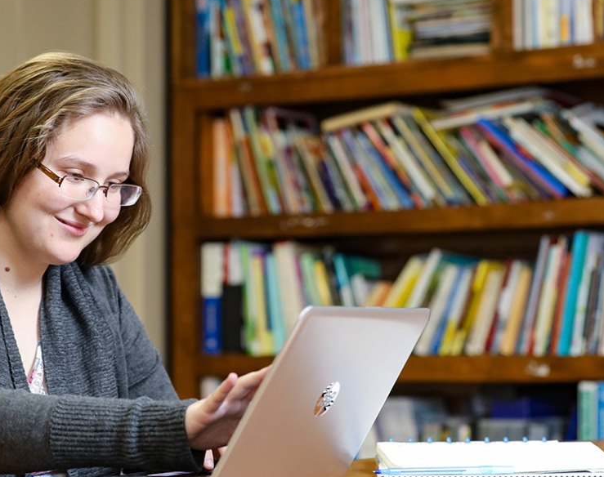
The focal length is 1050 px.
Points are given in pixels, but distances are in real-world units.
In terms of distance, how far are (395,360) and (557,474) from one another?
22 cm

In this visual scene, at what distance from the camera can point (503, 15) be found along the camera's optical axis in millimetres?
2670

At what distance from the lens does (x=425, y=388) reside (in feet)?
9.31

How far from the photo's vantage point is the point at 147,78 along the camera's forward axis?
3.03 meters

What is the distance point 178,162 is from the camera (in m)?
3.05

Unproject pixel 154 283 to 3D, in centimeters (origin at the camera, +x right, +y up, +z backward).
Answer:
(-42, -13, -303)

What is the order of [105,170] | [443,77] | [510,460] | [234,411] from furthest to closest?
[443,77]
[105,170]
[510,460]
[234,411]

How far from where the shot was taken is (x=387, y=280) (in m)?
3.00

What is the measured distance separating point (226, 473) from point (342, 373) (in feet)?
0.50

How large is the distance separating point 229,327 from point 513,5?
3.85 ft

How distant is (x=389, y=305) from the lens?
281 cm

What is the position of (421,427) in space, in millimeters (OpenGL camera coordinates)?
(324, -514, -2841)

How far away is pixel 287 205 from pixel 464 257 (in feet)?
1.71

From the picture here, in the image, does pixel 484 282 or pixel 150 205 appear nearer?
pixel 150 205

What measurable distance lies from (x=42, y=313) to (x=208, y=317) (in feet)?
5.10

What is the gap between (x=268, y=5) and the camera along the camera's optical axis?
3.02 meters

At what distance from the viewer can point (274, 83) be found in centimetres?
293

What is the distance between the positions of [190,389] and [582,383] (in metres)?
1.09

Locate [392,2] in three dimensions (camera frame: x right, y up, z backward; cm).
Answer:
(24, 63, -282)

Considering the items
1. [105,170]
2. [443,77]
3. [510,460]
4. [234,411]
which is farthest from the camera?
[443,77]

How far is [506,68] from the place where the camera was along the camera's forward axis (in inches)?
105

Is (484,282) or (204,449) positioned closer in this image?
(204,449)

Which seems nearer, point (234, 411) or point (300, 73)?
point (234, 411)
